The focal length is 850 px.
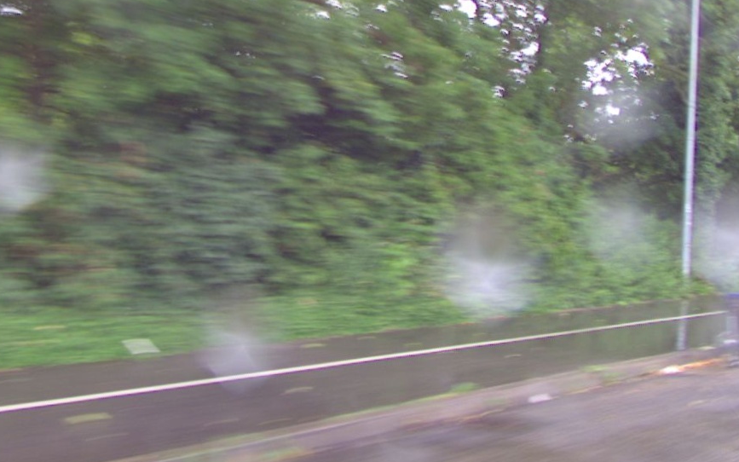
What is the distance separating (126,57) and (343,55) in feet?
12.3

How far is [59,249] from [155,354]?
1.50 metres

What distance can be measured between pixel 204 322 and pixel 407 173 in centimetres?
576

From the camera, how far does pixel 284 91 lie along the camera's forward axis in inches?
431

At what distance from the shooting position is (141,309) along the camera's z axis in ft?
30.2

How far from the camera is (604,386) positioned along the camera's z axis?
30.6 ft

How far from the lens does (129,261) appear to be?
9.41 metres

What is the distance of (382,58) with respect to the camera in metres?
13.0

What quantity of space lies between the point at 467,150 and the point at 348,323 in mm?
4703

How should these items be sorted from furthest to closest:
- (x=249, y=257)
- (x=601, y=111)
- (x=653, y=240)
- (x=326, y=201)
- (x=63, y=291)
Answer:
(x=601, y=111)
(x=653, y=240)
(x=326, y=201)
(x=249, y=257)
(x=63, y=291)

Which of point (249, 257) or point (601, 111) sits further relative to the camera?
point (601, 111)

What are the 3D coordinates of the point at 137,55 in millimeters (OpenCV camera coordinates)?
(-2784, -2034, 9886)

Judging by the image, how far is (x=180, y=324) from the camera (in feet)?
30.4

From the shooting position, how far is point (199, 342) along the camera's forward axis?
9.32 m

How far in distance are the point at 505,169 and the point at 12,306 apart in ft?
29.7

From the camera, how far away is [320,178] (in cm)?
1430

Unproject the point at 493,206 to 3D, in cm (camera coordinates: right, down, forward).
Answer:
(203, -39, 1492)

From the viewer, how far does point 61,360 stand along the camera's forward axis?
315 inches

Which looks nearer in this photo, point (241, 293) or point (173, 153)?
point (173, 153)

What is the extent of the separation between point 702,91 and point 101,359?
19625 mm

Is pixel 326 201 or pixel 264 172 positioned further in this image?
pixel 326 201

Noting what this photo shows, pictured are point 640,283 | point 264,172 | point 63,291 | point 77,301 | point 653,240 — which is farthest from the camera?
point 653,240

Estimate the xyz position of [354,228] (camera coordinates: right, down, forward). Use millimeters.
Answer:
(-256, -41, 12315)
